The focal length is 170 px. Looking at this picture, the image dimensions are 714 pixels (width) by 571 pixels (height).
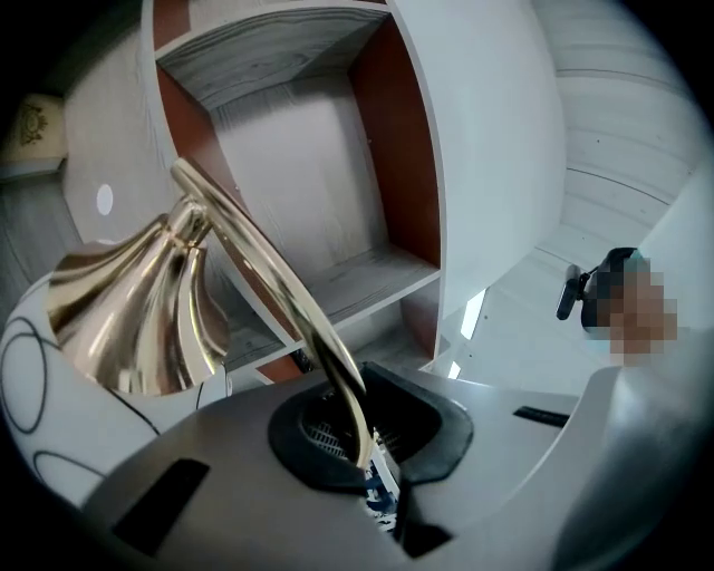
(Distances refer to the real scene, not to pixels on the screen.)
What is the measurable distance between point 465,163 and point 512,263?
0.61 m

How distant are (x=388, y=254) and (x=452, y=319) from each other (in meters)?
3.23

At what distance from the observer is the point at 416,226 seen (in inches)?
8.79

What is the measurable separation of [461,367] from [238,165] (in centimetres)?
434.2

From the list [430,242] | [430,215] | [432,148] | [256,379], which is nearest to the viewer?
[432,148]

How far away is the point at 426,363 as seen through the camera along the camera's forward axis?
1.192 ft

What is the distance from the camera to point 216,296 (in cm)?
23.6

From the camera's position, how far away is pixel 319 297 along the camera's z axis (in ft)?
0.79

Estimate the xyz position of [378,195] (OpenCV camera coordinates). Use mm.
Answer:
(34, -153, 270)

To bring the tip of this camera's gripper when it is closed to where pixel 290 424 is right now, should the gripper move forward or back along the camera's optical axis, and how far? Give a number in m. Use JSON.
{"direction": "back", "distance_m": 0.060}

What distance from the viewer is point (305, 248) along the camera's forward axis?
0.872 feet

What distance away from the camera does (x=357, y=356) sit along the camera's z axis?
428 millimetres

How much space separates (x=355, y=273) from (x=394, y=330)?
26.7 centimetres

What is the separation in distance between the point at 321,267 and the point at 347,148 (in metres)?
0.20

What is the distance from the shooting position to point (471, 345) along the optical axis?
2634 millimetres

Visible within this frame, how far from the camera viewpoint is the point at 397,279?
223 millimetres

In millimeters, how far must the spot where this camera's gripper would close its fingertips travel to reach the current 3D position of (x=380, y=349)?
343

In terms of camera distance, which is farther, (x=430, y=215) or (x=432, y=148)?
(x=430, y=215)

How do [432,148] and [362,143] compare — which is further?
[362,143]

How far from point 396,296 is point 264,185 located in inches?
9.36

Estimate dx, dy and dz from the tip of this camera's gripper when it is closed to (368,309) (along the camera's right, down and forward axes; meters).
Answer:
(0.004, -0.024, 0.087)

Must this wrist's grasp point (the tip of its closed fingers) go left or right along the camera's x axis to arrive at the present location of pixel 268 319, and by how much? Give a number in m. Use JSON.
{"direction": "left", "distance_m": 0.098}

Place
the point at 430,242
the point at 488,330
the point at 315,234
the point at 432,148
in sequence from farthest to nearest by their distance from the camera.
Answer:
the point at 488,330 > the point at 315,234 > the point at 430,242 > the point at 432,148

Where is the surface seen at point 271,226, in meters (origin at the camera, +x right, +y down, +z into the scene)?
(-0.132, -0.087, 0.231)

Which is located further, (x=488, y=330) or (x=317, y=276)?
(x=488, y=330)

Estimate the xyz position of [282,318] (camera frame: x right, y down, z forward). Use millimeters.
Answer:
(-88, 40, 182)

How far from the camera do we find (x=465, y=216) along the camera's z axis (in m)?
0.38
